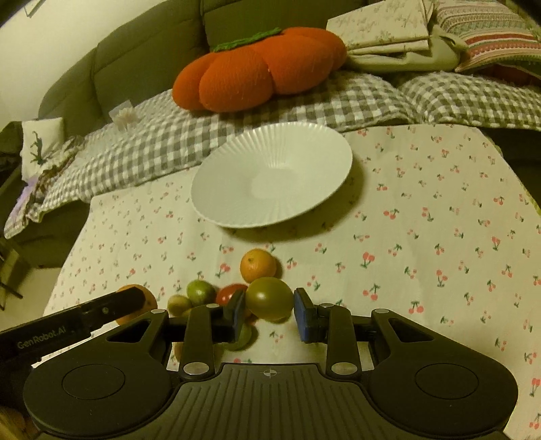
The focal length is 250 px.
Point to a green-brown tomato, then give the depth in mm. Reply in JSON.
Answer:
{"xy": [269, 299], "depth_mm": 140}

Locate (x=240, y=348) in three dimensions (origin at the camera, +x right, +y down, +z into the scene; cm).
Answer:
(-2.8, 10.3, 21.0)

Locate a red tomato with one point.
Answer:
(230,293)

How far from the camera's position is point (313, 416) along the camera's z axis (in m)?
0.042

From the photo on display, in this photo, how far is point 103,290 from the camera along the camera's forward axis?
30.9 cm

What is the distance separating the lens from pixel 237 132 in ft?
1.314

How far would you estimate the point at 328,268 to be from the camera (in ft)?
0.780

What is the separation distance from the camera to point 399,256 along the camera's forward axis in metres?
0.223

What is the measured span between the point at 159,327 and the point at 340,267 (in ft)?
0.619

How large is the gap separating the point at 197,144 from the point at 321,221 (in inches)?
10.70

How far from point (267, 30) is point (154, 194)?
0.670 metres

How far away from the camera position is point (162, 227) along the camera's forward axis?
355mm

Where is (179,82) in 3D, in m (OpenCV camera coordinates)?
(-0.174, -0.286, 0.393)

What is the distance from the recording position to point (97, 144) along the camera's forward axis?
0.705m

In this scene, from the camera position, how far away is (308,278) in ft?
0.782

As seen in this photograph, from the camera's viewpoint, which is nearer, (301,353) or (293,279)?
(301,353)

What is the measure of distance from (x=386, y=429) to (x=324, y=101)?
1.434ft

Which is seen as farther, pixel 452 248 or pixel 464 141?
pixel 464 141

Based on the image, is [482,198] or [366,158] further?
[366,158]
